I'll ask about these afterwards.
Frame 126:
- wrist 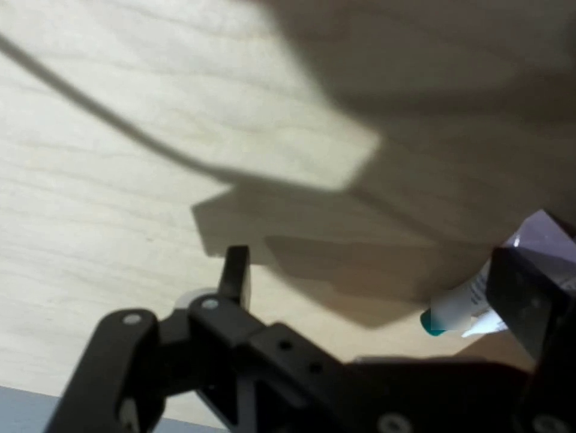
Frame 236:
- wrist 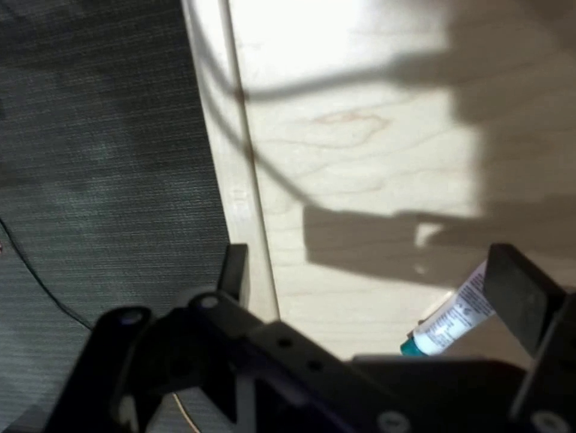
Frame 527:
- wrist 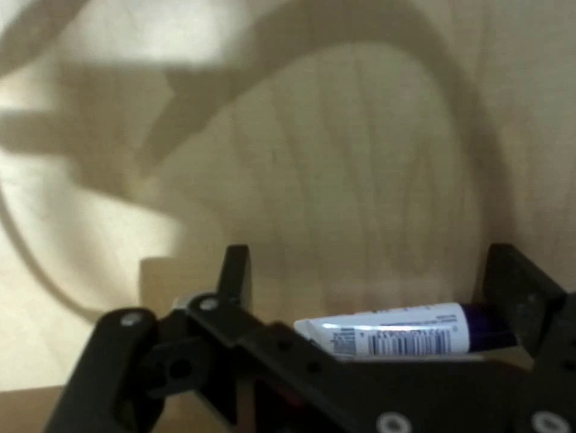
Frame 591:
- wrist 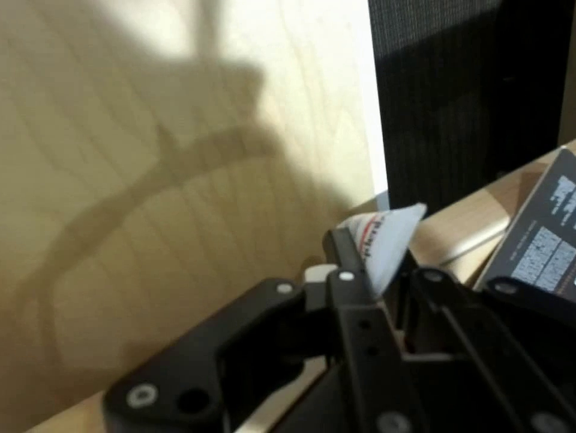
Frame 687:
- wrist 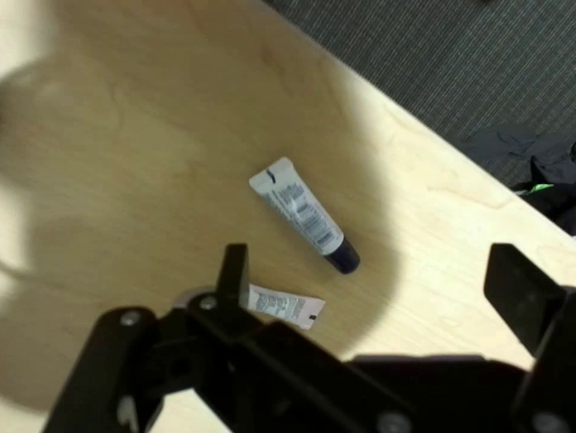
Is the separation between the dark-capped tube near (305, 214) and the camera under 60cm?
yes
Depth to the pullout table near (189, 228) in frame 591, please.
21.6cm, roughly.
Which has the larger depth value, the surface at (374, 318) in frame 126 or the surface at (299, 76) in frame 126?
The surface at (374, 318) in frame 126 is further away.
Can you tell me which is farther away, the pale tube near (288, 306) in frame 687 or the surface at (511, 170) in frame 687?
The surface at (511, 170) in frame 687, it's more distant.
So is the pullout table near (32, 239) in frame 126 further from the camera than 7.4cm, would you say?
yes
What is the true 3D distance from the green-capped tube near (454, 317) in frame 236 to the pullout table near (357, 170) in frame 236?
It's about 8.0cm.
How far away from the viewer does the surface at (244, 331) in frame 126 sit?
About 10.0cm.
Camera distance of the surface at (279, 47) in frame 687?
The camera is 22.6cm from the surface at (279, 47) in frame 687.
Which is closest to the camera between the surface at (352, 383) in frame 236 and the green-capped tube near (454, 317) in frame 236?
The surface at (352, 383) in frame 236 is nearer the lens.
